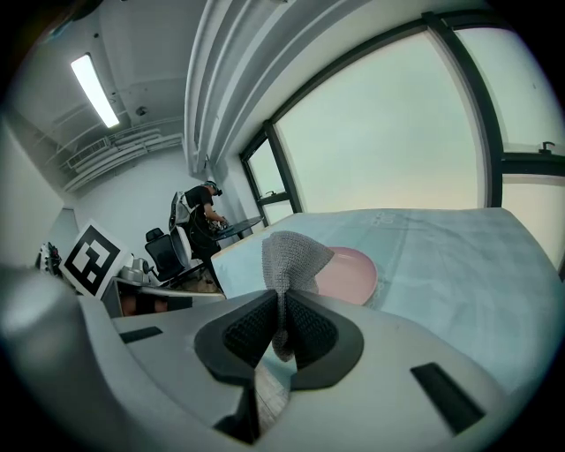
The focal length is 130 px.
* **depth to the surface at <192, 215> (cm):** 132
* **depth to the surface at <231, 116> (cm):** 125
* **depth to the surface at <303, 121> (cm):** 104
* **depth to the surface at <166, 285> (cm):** 202
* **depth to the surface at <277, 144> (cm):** 136
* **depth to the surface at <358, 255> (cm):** 33
